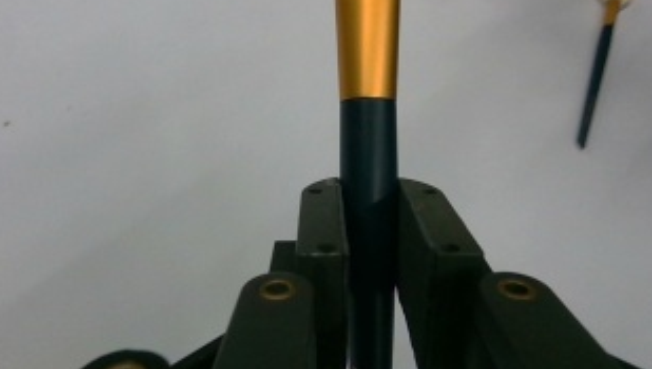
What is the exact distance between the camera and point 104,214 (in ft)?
0.630

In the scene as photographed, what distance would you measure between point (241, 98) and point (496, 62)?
15.6cm

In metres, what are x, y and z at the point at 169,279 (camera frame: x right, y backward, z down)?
(-0.063, -0.184, 0.038)

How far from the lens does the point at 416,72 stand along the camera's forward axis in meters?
0.260

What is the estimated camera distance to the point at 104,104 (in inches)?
8.53

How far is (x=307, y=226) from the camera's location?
0.265ft

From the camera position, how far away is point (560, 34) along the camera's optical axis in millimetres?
297

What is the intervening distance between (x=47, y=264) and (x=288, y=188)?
10.2cm

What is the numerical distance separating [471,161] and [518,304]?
18.2 centimetres

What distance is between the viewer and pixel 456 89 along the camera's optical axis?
259 mm

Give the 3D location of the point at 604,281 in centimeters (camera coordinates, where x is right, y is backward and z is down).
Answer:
(13.5, -21.8, 4.7)

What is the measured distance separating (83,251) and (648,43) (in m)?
0.363

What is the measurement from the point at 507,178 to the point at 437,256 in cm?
18.2

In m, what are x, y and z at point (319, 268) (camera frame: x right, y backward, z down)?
(-0.001, -0.072, 0.013)

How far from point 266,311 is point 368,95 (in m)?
0.046

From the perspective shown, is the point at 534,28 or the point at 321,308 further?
the point at 534,28

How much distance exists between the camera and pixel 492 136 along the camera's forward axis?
24.8cm

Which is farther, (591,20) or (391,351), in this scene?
(591,20)

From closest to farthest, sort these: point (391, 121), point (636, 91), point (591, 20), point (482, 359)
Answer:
point (482, 359) → point (391, 121) → point (636, 91) → point (591, 20)

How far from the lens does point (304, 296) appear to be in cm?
6.7

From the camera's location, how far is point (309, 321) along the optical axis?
0.062 metres

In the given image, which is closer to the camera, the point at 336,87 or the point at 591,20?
the point at 336,87

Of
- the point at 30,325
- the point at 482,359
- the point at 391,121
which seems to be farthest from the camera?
the point at 30,325
